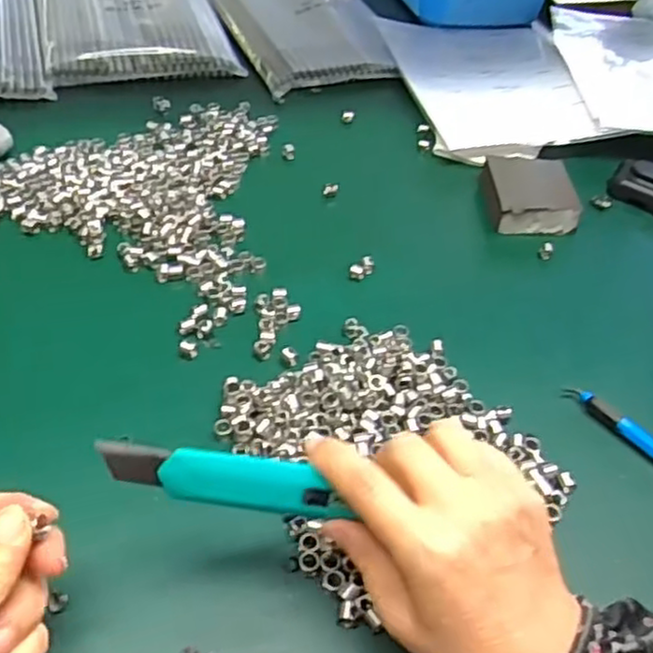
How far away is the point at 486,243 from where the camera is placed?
22.81 inches

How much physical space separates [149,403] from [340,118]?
37.7 cm

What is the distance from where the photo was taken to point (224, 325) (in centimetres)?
47.3

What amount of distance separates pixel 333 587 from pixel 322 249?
0.28 meters

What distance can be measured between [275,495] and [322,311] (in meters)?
0.21

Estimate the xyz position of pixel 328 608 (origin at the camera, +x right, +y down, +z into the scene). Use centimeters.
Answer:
(0.2, 13.6, 34.6)

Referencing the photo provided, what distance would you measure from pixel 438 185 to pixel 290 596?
393 millimetres

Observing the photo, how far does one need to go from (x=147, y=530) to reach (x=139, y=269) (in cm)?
20.4

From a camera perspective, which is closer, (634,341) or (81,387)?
(81,387)

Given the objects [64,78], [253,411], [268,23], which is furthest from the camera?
[268,23]

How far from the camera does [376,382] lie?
17.06 inches

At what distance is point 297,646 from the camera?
1.099 feet

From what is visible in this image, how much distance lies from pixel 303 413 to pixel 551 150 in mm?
410

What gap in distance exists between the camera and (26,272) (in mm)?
496

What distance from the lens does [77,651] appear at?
0.33 metres

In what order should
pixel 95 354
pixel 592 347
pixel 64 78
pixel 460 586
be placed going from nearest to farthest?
pixel 460 586 → pixel 95 354 → pixel 592 347 → pixel 64 78

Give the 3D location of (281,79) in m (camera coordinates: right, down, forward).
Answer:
(-0.045, -0.250, 0.706)

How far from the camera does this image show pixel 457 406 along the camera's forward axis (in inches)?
17.00

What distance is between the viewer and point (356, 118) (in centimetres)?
68.7

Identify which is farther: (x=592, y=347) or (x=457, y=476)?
(x=592, y=347)

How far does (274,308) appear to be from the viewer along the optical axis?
1.580ft

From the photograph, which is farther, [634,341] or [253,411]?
[634,341]

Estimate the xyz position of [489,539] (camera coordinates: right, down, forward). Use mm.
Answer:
(64, 83, 277)
